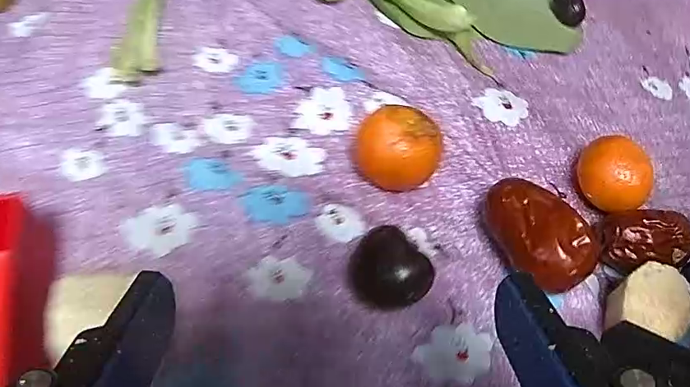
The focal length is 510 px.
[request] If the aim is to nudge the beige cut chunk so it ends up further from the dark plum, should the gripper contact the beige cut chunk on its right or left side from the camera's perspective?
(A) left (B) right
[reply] (B)
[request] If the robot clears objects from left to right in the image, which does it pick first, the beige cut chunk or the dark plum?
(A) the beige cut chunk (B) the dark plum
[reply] (A)
